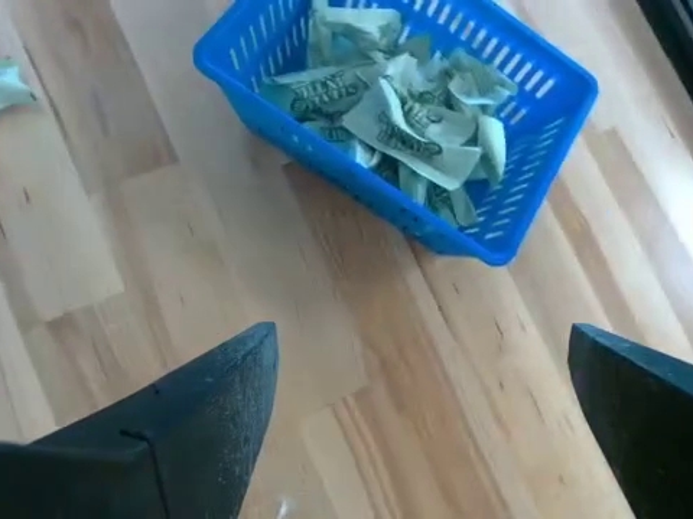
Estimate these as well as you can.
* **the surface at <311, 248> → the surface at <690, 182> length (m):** 0.249
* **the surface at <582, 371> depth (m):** 0.096
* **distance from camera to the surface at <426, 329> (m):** 0.237
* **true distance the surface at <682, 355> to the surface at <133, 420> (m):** 0.298
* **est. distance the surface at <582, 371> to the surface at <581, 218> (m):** 0.196
